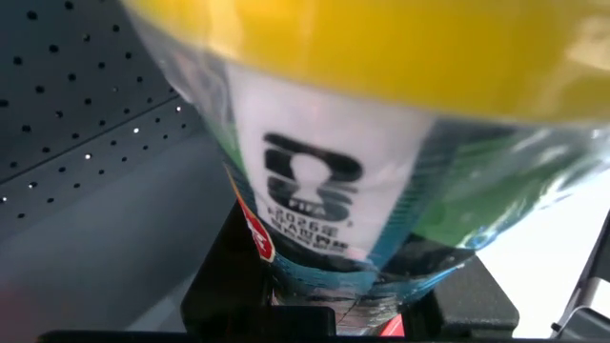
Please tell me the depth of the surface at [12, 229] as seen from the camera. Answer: 275mm
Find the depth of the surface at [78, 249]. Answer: 275mm
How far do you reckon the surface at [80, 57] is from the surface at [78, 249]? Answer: 166mm
